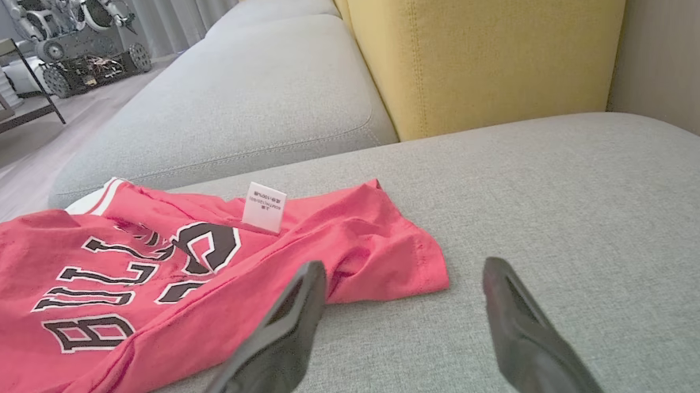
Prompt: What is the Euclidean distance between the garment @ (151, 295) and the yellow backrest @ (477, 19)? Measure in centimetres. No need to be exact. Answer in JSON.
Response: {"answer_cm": 45}

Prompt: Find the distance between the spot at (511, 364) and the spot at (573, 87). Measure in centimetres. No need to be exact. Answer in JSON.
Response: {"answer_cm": 56}

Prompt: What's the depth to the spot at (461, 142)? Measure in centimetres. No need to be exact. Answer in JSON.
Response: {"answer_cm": 42}

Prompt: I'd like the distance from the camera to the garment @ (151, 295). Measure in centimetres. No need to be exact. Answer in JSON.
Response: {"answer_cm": 26}

